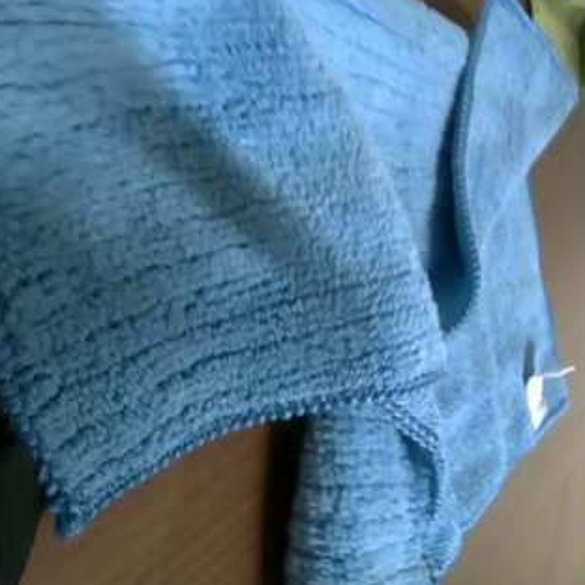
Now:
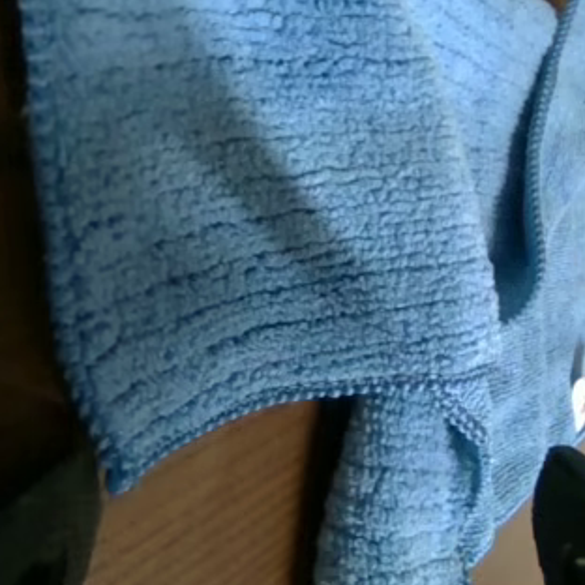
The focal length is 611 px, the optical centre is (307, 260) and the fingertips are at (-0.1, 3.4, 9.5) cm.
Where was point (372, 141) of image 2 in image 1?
[296, 172]
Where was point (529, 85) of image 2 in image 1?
[448, 103]
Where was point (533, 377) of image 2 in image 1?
[485, 381]
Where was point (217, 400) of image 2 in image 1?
[171, 435]
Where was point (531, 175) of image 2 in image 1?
[459, 188]
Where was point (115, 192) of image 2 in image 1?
[42, 249]
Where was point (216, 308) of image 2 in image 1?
[160, 346]
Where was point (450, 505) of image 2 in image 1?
[411, 514]
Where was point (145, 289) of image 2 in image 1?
[84, 336]
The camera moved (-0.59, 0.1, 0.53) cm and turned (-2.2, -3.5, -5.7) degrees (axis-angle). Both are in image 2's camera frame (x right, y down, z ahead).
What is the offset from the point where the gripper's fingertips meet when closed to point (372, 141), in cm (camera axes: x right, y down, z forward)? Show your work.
Match in image 1: (296, 172)
Lens distortion: small
With the camera's turn undone = (296, 172) rotated by (2.2, 3.5, 5.7) degrees = (343, 149)
Disparity in x = 343 − 372 = -29 px
Pixels from centre = 343 − 307 = 36 px
Depth = (focal length × move right − pixels from centre × move ahead) ÷ disparity = (611 × (-0.59) − 36 × 0.53) ÷ (-29) = (-360.49 − 19.08) ÷ (-29) = -379.57 ÷ (-29) = 13.1 cm
Right of the camera = (x − centre x) × depth ÷ focal length = (372 − 307) × 13.1 ÷ 611 = 1.4 cm
Down from the camera = (y − centre y) × depth ÷ focal length = (141 − 260) × 13.1 ÷ 611 = -2.6 cm
Offset = (right, down, depth) − fingertips = (1.4, -2.6, 13.1) − (-0.1, 3.4, 9.5) = (1.5, -6.0, 3.6) cm
Would the fingertips close on that exact spot? no
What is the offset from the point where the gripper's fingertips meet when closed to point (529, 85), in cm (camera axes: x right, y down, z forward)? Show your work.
Match in image 1: (448, 103)
Lens distortion: small
With the camera's turn undone = (448, 103) rotated by (2.2, 3.5, 5.7) degrees = (506, 92)
Disparity in x = 506 − 529 = -23 px
Pixels from centre = 506 − 307 = 199 px
Depth = (focal length × move right − pixels from centre × move ahead) ÷ disparity = (611 × (-0.59) − 199 × 0.53) ÷ (-23) = (-360.49 − 105.47) ÷ (-23) = -465.96 ÷ (-23) = 20.3 cm
Right of the camera = (x − centre x) × depth ÷ focal length = (529 − 307) × 20.3 ÷ 611 = 7.4 cm
Down from the camera = (y − centre y) × depth ÷ focal length = (85 − 260) × 20.3 ÷ 611 = -5.8 cm
Offset = (right, down, depth) − fingertips = (7.4, -5.8, 20.3) − (-0.1, 3.4, 9.5) = (7.5, -9.2, 10.8) cm
Would the fingertips close on that exact spot? no
